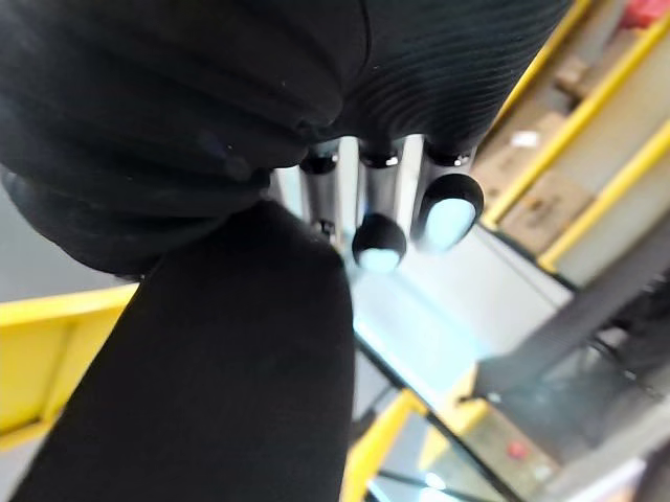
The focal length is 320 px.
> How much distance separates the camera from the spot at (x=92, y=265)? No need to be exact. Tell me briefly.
In this image, the depth of the spot at (x=92, y=265) is roughly 0.08 m.
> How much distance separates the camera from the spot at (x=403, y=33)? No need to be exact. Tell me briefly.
In this image, the depth of the spot at (x=403, y=33) is roughly 0.06 m.
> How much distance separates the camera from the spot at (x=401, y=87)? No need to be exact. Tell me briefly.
In this image, the depth of the spot at (x=401, y=87) is roughly 0.07 m.
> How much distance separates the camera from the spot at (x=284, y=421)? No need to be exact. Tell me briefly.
In this image, the depth of the spot at (x=284, y=421) is roughly 0.09 m.
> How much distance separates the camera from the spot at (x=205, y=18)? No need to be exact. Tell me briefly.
In this image, the depth of the spot at (x=205, y=18) is roughly 0.05 m.
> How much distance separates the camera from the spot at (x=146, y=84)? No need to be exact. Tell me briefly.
In this image, the depth of the spot at (x=146, y=84) is roughly 0.05 m.
